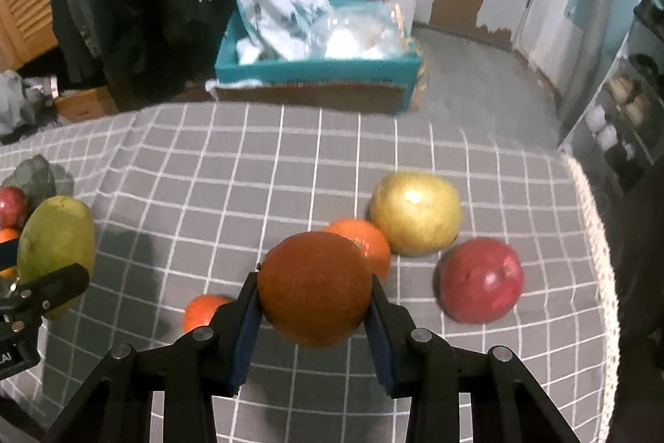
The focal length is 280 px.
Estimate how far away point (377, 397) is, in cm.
17.7
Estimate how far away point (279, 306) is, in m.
0.10
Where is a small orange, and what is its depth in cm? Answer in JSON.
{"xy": [370, 240], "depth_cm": 19.2}
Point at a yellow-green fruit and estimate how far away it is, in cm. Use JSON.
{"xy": [416, 209], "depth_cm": 19.0}
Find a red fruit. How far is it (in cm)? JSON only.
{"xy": [482, 277], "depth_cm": 16.8}
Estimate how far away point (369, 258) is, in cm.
18.6
